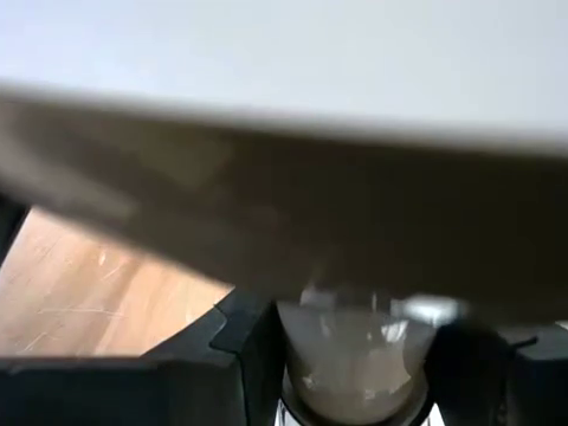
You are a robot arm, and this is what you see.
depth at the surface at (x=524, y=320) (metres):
0.055
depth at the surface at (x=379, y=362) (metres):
0.069
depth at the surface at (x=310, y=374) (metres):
0.075
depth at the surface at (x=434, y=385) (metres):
0.083
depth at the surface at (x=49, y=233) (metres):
0.230
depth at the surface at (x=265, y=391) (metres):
0.078
